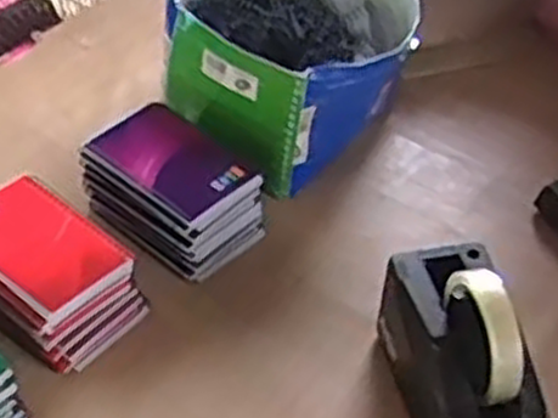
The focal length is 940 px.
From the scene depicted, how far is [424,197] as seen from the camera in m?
0.93

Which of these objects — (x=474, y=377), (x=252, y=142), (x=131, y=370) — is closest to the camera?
(x=474, y=377)

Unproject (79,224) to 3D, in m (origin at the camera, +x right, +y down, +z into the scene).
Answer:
(-0.158, 0.012, 0.752)

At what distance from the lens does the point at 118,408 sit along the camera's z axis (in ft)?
2.33

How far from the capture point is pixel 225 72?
856mm

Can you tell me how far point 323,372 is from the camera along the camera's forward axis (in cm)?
74.2

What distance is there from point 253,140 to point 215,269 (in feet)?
0.45

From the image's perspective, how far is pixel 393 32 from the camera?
101.0cm

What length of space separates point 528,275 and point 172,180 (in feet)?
1.06

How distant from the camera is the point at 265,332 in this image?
774 mm

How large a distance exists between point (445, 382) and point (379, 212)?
0.914 ft

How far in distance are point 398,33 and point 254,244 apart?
30.8 cm

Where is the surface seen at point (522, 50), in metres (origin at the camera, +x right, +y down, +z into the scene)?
(0.283, -0.184, 1.105)

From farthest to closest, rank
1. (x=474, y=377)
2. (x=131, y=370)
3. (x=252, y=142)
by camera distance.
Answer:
(x=252, y=142) → (x=131, y=370) → (x=474, y=377)

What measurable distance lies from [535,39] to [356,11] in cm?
26.3

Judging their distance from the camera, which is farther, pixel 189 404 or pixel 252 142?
pixel 252 142

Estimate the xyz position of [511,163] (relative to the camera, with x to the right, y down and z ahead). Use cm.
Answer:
(24.0, -4.7, 97.7)

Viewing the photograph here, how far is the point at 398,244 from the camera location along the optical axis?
0.87m

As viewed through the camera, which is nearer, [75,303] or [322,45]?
[75,303]

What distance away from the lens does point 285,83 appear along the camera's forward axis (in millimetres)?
820

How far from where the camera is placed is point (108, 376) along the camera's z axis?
2.409ft

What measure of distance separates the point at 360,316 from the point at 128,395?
8.30 inches
